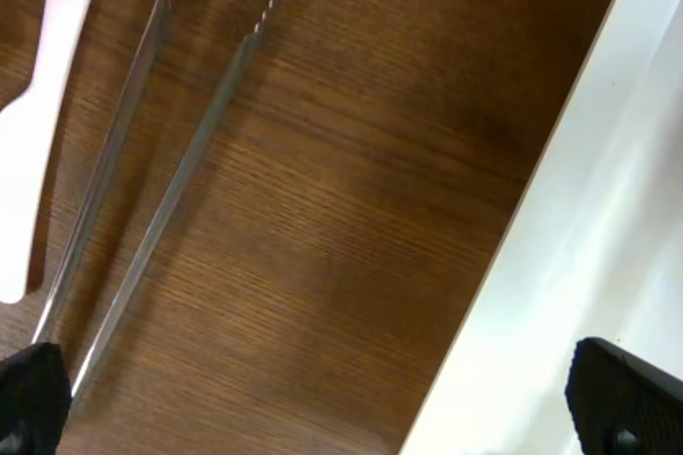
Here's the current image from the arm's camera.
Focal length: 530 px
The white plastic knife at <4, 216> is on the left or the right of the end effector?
Hmm, left.

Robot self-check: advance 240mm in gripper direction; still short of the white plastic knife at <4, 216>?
Nope

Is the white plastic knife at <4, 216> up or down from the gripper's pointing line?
Move down.

